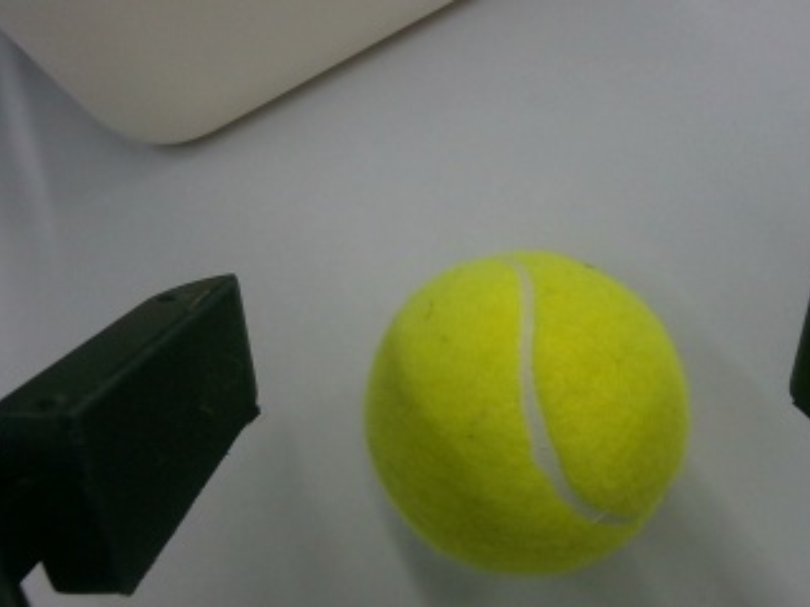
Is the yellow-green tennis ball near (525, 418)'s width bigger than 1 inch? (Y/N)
Y

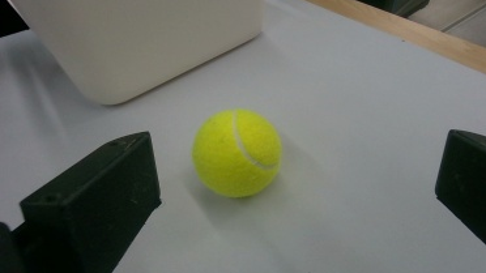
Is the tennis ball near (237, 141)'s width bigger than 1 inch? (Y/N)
Y

